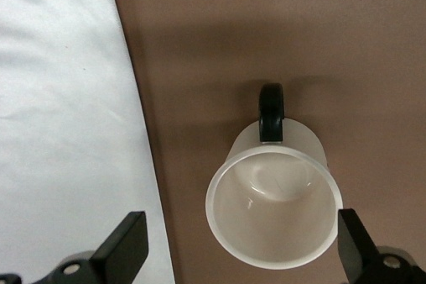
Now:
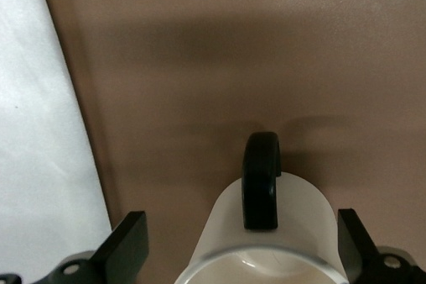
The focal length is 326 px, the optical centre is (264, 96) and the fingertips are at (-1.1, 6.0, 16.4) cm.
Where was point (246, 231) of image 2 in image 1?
[261, 143]
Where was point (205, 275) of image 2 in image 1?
[229, 185]
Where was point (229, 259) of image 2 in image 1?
[243, 186]
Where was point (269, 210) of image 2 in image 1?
[277, 129]
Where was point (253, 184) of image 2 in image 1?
[265, 115]
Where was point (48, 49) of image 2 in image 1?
[113, 23]
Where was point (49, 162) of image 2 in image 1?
[108, 111]
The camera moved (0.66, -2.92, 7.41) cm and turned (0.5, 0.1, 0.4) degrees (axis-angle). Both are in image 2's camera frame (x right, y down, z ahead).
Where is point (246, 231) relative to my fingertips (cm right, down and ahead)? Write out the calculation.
Same point in image 1: (261, 143)
Lens distortion: small
With the camera's turn undone = (261, 143) rotated by (-0.5, -0.1, -0.4) degrees = (261, 146)
Shift in y = 146 - 231 = -85 px
Pixels from centre = 146 - 96 = 50 px
Depth = (focal length * move down - pixels from centre * move ahead) / shift = (326 * (-2.92) - 50 * 7.41) / (-85) = (-951.92 - 370.5) / (-85) = -1322.42 / (-85) = 15.6 cm
Right of the camera = (x - centre x) * depth / focal length = (246 - 264) * 15.6 / 326 = -0.9 cm
Down from the camera = (y - centre y) * depth / focal length = (231 - 96) * 15.6 / 326 = 6.5 cm
Offset = (right, down, depth) - fingertips = (-0.9, 6.5, 15.6) - (-1.1, 6.0, 16.4) = (0.2, 0.5, -0.8) cm
Would closing now pinch that exact spot? yes
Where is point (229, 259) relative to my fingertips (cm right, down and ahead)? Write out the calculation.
Same point in image 1: (243, 186)
Lens distortion: small
With the camera's turn undone = (243, 186) rotated by (-0.5, -0.1, -0.4) degrees = (243, 189)
Shift in y = 189 - 259 = -70 px
Pixels from centre = 189 - 96 = 93 px
Depth = (focal length * move down - pixels from centre * move ahead) / shift = (326 * (-2.92) - 93 * 7.41) / (-70) = (-951.92 - 689.13) / (-70) = -1641.05 / (-70) = 23.4 cm
Right of the camera = (x - centre x) * depth / focal length = (229 - 264) * 23.4 / 326 = -2.5 cm
Down from the camera = (y - centre y) * depth / focal length = (259 - 96) * 23.4 / 326 = 11.7 cm
Offset = (right, down, depth) - fingertips = (-2.5, 11.7, 23.4) - (-1.1, 6.0, 16.4) = (-1.4, 5.7, 7.0) cm
Would closing now pinch that exact spot? no
